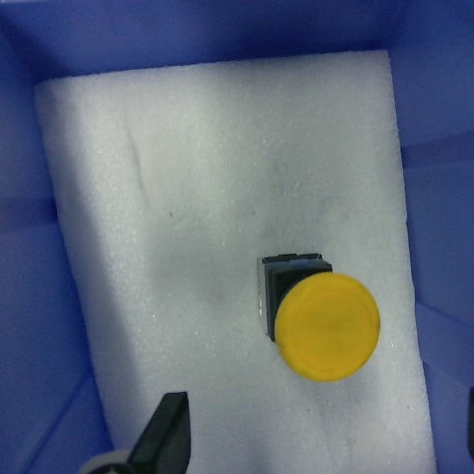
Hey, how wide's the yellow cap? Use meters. The yellow cap: about 0.037 metres.
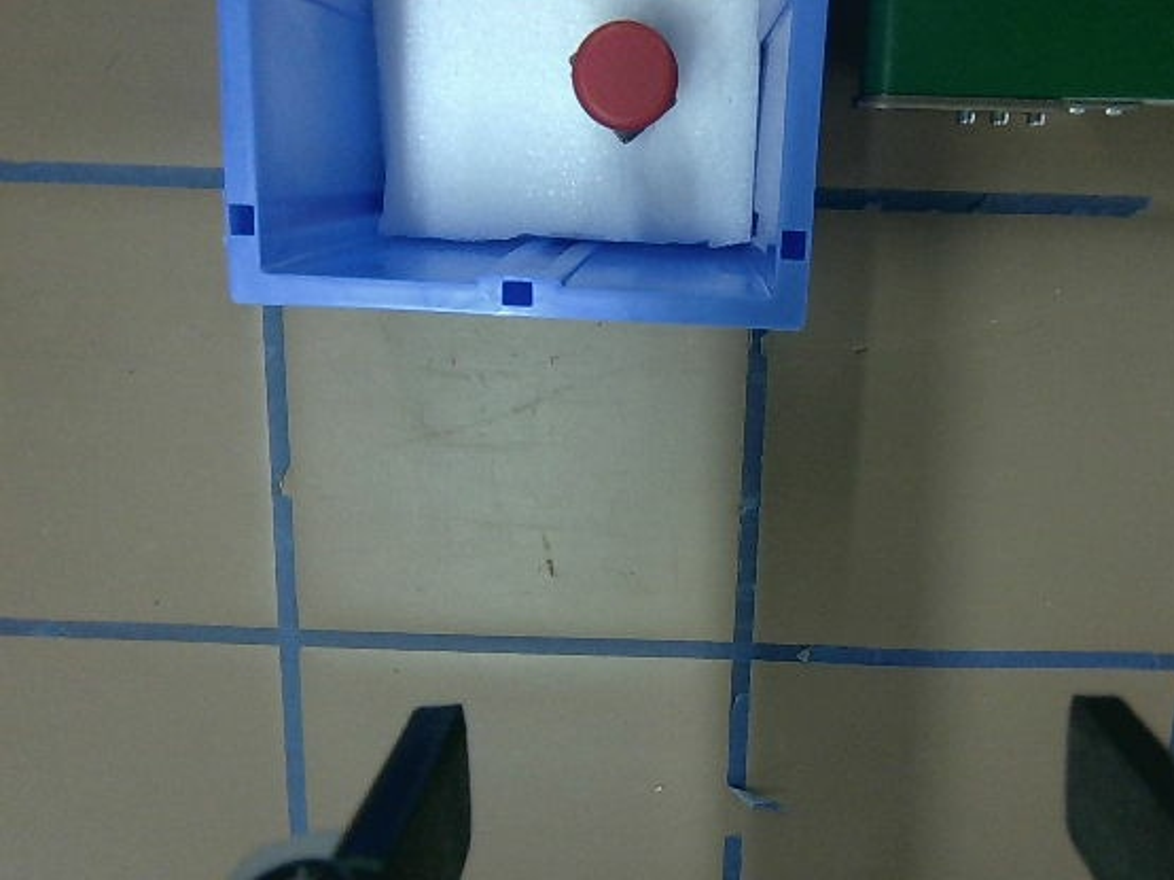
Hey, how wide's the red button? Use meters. The red button: about 0.038 metres.
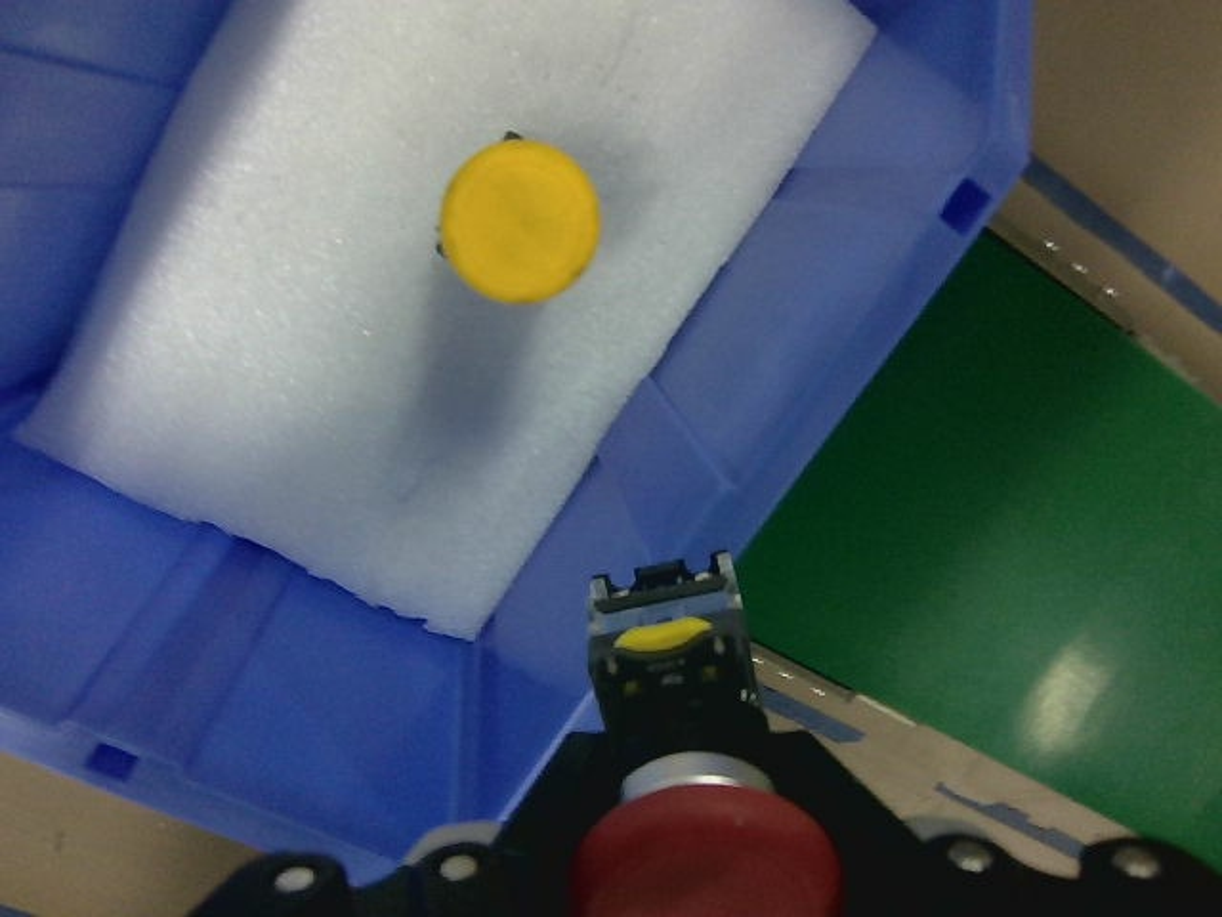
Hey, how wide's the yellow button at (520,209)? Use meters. The yellow button at (520,209): about 0.038 metres.
